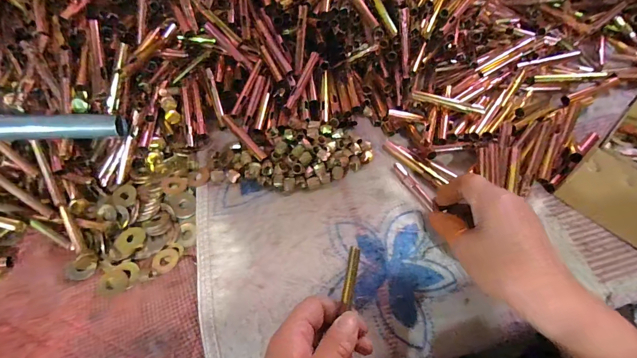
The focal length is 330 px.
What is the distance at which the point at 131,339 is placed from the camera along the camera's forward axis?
26.4cm

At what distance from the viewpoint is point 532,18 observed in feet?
1.563

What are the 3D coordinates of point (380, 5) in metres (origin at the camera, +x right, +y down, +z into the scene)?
(0.079, -0.224, 0.424)

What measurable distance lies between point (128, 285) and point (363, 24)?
395 mm

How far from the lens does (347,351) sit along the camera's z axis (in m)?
0.214

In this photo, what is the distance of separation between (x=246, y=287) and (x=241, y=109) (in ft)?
0.680

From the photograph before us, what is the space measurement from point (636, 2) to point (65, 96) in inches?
27.69

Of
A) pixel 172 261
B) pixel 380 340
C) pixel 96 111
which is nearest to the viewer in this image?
pixel 380 340

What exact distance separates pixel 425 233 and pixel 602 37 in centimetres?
41.6

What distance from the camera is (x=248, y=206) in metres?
0.326

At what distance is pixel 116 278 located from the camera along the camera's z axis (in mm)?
296

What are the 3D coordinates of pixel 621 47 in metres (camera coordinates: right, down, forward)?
(0.415, -0.181, 0.452)

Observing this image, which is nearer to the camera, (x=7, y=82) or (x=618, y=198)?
(x=618, y=198)

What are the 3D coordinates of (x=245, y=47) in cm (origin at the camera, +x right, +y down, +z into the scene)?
(-9.0, -16.3, 40.8)

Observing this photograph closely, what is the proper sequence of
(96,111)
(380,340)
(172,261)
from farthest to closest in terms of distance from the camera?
(96,111) > (172,261) > (380,340)

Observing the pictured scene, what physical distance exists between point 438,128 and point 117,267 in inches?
14.29

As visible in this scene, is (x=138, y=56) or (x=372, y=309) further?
(x=138, y=56)

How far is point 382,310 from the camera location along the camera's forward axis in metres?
0.283

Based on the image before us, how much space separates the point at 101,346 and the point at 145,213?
118 millimetres

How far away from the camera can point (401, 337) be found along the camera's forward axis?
279 millimetres

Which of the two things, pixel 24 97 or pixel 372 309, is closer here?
pixel 372 309

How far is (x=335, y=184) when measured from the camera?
0.344m

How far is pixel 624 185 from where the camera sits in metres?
0.280
